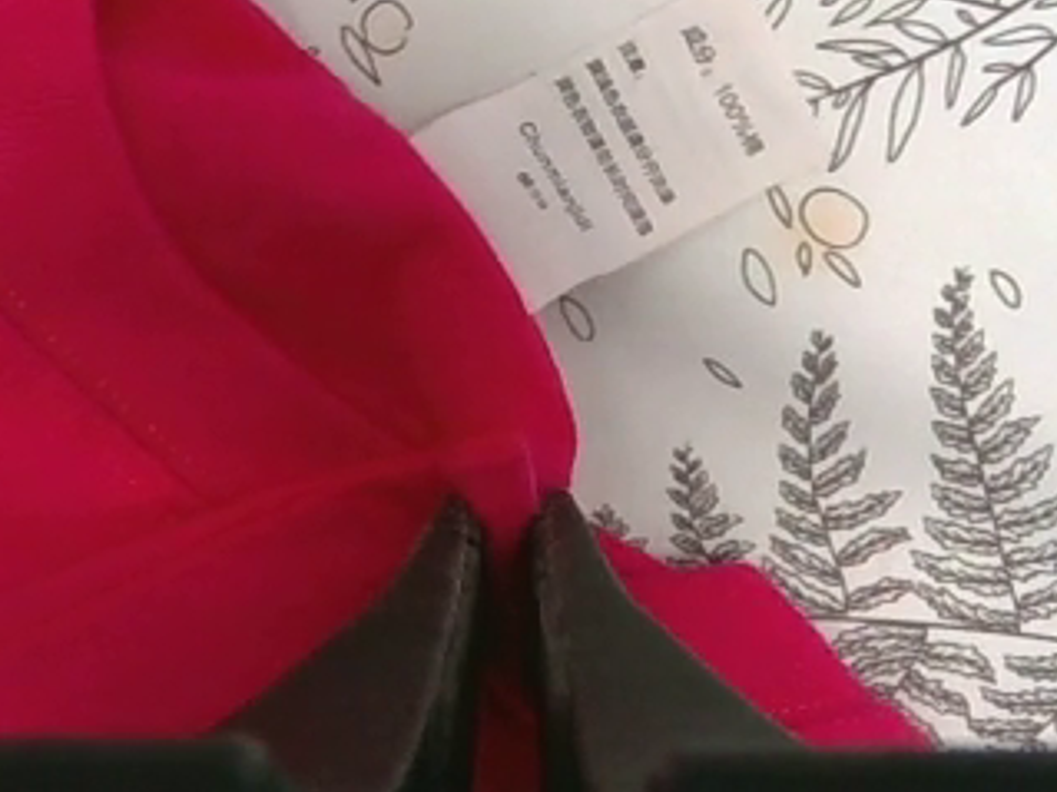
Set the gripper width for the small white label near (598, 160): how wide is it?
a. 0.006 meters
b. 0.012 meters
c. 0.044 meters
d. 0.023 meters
d. 0.023 meters
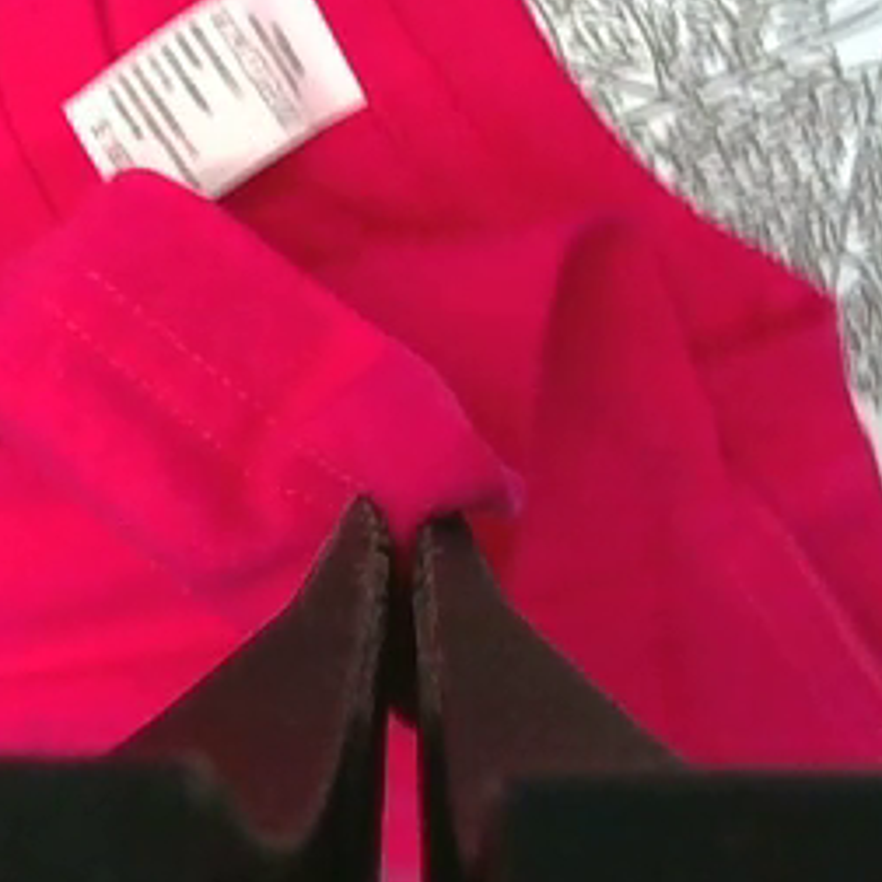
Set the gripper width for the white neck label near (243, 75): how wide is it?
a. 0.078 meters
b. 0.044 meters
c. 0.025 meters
c. 0.025 meters
